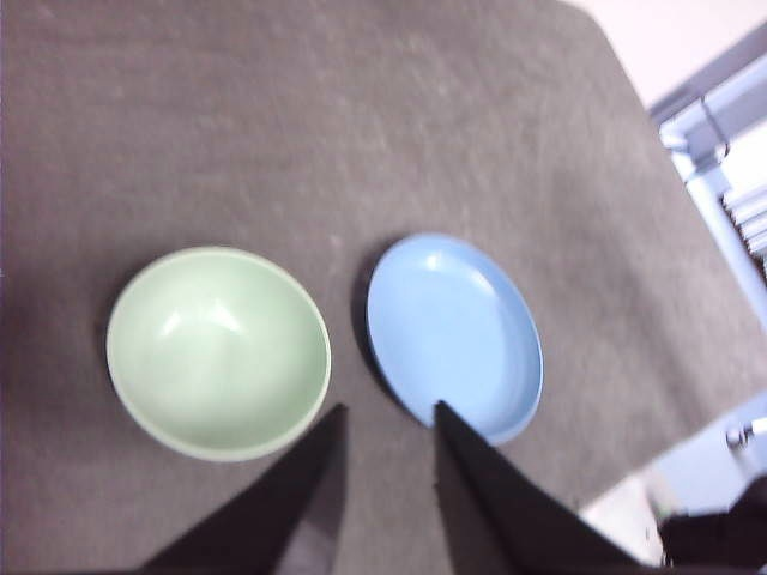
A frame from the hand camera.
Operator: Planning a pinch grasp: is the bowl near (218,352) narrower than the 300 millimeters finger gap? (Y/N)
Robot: Y
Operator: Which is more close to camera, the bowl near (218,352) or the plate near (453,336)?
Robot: bowl
